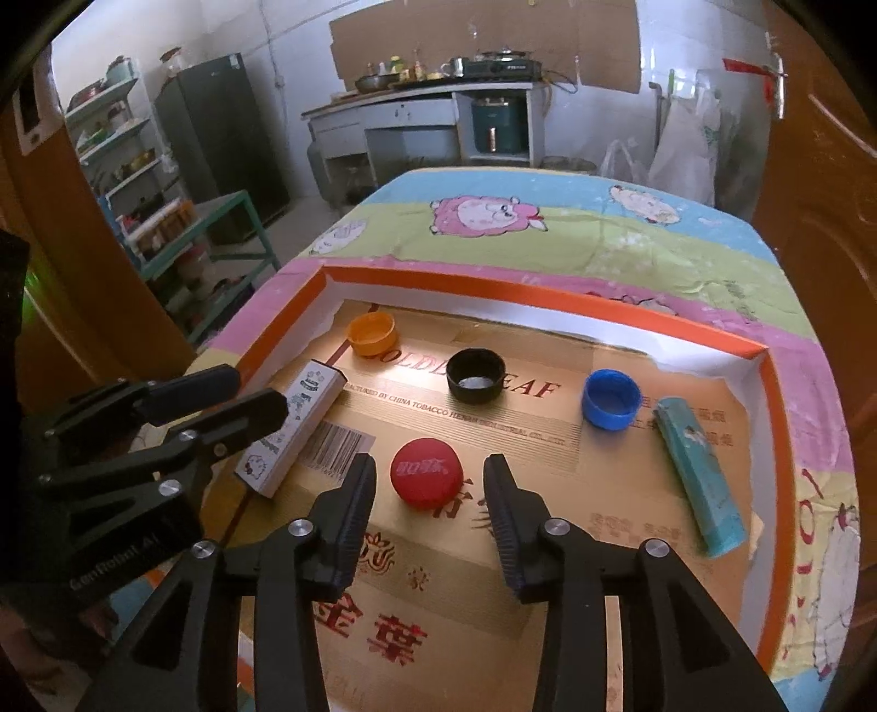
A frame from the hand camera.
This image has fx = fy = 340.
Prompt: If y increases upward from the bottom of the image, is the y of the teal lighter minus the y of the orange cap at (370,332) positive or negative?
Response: Negative

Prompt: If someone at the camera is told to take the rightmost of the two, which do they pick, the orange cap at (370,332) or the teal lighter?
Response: The teal lighter

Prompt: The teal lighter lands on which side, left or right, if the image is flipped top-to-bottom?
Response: Right

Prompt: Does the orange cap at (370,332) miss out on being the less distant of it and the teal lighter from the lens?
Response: Yes

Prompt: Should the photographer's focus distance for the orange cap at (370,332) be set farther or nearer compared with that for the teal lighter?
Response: Farther

